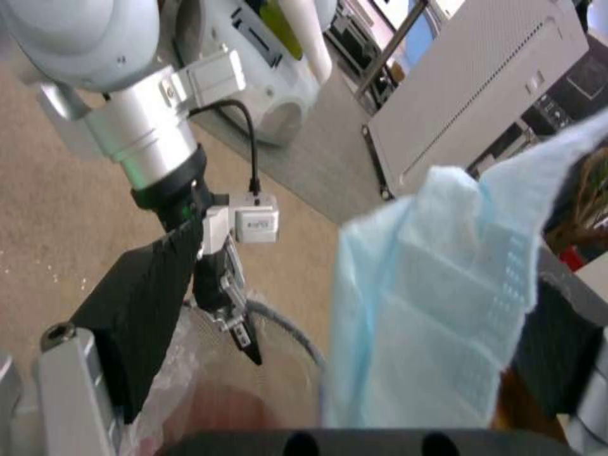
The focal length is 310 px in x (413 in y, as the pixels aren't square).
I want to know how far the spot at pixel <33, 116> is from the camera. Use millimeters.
I'd say 644mm.
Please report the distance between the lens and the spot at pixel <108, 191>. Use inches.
Maybe 27in.
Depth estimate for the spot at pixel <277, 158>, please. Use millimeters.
It's about 1237mm away.
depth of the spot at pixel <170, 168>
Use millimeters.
Close to 250mm.
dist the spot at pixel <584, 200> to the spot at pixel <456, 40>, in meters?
Just about 1.24m.
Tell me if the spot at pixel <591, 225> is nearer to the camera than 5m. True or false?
true
